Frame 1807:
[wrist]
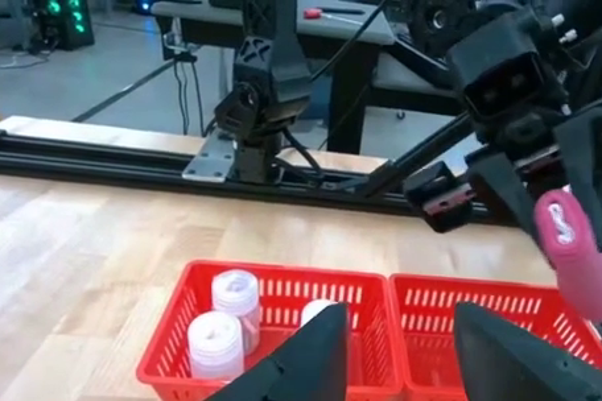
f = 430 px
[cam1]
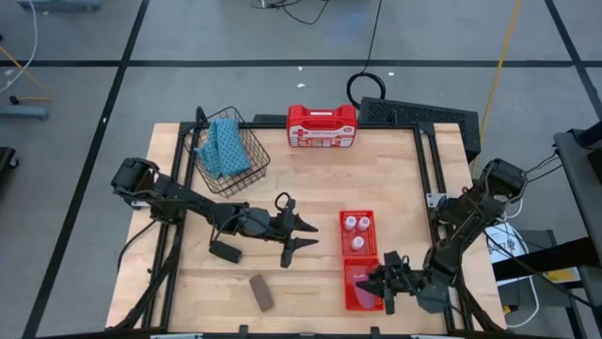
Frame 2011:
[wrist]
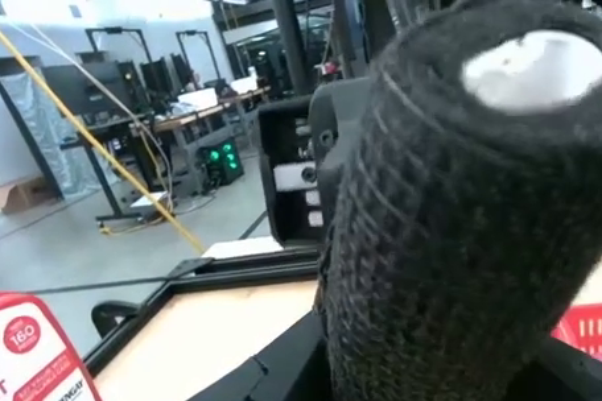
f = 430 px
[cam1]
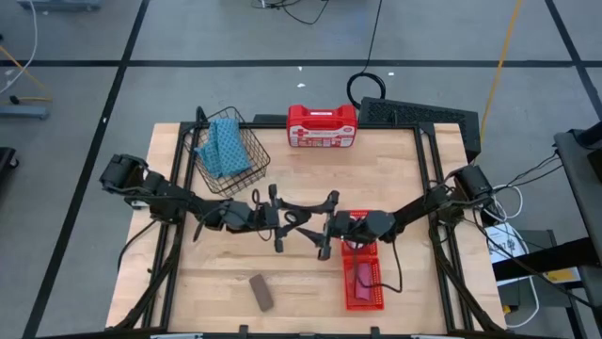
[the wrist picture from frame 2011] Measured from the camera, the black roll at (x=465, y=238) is 4.8 cm away.
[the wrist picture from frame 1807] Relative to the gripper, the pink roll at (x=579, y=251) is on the right.
